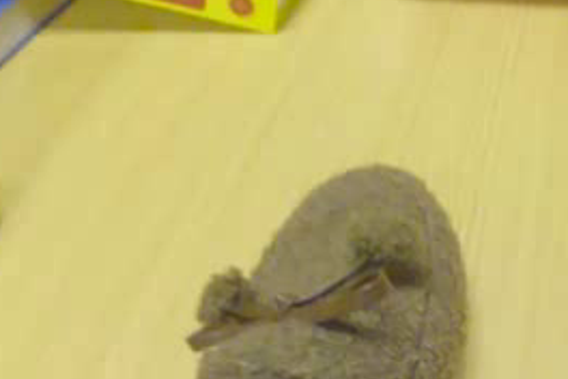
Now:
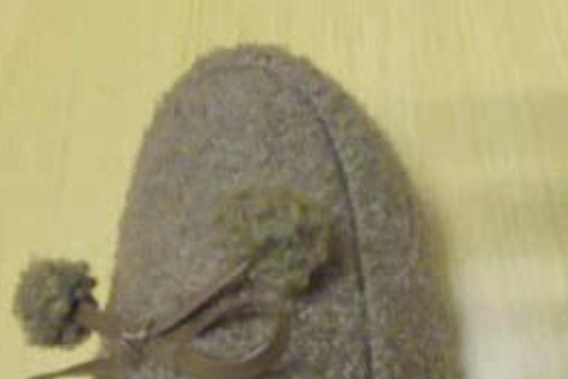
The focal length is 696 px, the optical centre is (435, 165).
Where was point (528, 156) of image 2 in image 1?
out of view
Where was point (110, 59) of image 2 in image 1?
out of view
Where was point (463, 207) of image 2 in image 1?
out of view
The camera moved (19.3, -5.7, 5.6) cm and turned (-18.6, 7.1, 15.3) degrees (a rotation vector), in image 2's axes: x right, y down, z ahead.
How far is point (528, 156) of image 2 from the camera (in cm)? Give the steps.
In image 1: out of view, so can't triangulate
Depth by eye ≈ 20.1 cm
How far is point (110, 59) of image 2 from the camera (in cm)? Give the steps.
In image 1: out of view, so can't triangulate
Depth by eye ≈ 24.5 cm
